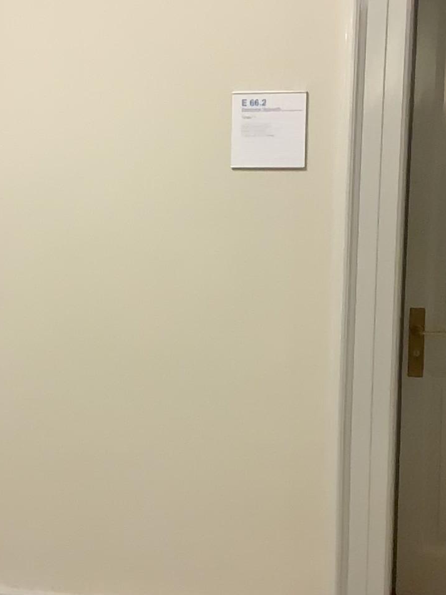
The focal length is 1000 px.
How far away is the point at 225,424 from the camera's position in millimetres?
2968

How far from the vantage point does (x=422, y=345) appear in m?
3.45

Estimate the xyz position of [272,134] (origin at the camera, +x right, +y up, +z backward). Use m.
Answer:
(0.14, 0.46, -2.82)

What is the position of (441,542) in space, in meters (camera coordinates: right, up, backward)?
(0.75, -0.85, -3.55)

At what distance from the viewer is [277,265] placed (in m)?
2.88

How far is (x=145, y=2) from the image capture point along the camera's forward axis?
2.83 m

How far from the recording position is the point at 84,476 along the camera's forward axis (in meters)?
3.07

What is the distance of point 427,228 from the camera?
3421 mm

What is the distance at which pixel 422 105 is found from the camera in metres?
3.36

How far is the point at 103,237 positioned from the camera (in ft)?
9.69

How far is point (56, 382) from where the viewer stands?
120 inches

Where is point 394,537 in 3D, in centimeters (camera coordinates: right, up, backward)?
(51, -71, -303)
